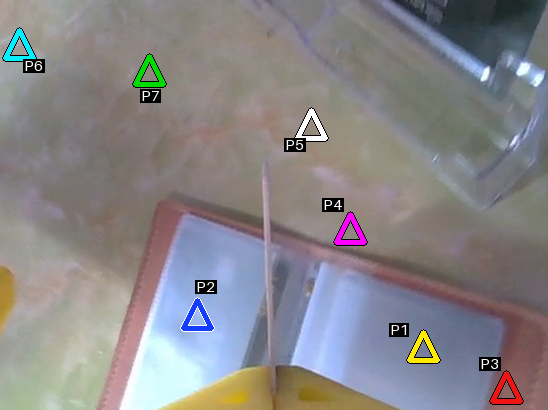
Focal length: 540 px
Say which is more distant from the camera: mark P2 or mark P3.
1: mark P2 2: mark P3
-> 1
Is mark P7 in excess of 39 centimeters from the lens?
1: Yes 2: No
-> 2
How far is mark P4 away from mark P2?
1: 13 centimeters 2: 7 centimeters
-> 2
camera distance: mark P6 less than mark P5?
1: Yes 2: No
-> 2
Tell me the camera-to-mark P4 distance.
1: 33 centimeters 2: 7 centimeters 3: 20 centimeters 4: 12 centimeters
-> 3
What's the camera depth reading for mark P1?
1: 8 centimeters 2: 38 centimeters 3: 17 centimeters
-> 3
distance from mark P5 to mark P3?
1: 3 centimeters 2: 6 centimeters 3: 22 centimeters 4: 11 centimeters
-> 4
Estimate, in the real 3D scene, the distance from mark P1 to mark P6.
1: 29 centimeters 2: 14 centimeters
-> 1
